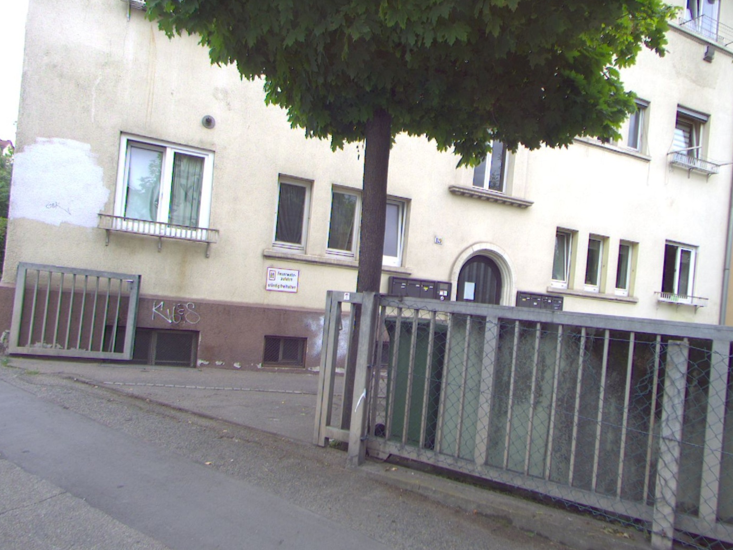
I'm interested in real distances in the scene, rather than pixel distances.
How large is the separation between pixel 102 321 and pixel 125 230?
4.01 feet

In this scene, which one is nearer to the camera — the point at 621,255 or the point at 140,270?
the point at 140,270

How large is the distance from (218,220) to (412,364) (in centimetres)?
496

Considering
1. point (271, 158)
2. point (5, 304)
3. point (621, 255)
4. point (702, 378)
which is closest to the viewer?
point (702, 378)

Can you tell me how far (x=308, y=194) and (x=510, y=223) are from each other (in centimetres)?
382

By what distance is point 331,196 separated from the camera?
27.8 ft

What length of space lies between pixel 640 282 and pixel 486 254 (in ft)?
13.2

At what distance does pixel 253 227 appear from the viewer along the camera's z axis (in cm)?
797

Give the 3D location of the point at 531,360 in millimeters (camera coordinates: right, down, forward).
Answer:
(1093, 542, 3363)

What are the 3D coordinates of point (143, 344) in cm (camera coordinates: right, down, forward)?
(-315, 95, 760)

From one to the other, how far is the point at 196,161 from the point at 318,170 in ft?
5.81

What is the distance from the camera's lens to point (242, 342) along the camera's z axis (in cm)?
779

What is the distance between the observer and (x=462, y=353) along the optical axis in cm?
365

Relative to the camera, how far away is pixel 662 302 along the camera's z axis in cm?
1105

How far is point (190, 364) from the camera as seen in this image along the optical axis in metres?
7.70

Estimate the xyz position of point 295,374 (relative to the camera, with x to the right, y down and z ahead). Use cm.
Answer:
(-107, 148, 802)

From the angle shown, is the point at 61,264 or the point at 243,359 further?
the point at 243,359

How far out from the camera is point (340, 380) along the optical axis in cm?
805

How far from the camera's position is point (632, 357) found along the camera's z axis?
3.05 m

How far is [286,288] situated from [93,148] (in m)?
3.12

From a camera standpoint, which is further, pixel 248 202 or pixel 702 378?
pixel 248 202

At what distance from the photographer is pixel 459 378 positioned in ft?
11.9

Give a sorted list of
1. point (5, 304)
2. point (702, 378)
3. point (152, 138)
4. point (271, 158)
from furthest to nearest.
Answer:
point (271, 158), point (152, 138), point (5, 304), point (702, 378)
